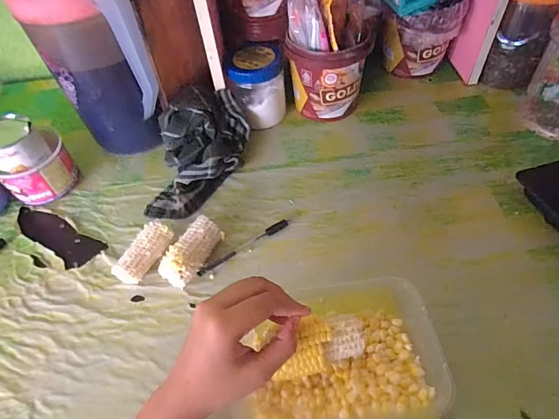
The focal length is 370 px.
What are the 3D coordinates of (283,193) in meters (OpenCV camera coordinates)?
(0.005, -0.023, 0.529)

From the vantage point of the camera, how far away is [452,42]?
670 mm

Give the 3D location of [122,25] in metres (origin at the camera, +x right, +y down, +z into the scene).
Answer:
(-0.181, -0.213, 0.433)

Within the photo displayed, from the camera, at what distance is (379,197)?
1.645 feet

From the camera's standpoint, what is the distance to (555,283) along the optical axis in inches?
16.19

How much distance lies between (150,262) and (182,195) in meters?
0.11

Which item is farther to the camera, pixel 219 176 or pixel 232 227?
pixel 219 176

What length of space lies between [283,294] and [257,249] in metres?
0.18

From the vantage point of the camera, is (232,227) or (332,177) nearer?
(232,227)

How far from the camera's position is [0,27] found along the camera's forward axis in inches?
29.04

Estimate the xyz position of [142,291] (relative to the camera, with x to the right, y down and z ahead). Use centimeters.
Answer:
(-16.4, 9.9, 45.1)

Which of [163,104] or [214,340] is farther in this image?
[163,104]

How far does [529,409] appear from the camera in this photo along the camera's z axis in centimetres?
34.3

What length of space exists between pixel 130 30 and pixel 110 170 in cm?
23.0

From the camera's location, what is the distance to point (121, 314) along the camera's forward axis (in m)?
0.43

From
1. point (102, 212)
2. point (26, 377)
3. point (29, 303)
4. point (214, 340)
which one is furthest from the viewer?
point (102, 212)

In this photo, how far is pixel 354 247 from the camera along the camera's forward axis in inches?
17.79

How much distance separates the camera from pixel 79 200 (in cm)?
56.0

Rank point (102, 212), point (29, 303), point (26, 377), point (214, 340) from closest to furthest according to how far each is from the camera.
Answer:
point (214, 340)
point (26, 377)
point (29, 303)
point (102, 212)

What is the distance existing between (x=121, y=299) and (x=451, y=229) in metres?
0.41

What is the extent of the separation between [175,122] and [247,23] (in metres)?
0.22

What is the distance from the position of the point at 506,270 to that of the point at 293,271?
245 millimetres

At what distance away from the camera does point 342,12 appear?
0.56 meters
